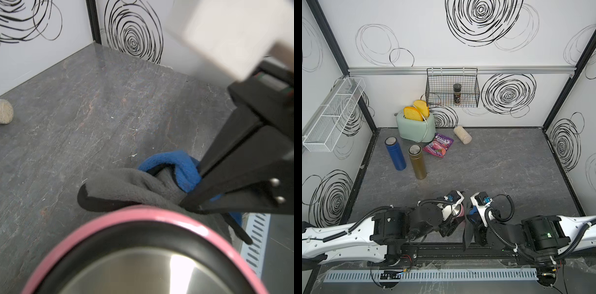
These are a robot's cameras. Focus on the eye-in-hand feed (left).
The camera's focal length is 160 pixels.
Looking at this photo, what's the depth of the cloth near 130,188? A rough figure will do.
5 inches
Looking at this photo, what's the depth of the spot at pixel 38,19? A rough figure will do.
23 inches
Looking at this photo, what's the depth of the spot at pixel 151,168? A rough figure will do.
6 inches
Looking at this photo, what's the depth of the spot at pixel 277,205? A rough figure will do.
4 inches
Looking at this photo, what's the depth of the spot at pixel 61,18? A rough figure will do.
26 inches
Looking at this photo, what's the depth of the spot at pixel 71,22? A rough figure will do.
28 inches
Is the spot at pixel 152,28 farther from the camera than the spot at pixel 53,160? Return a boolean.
True
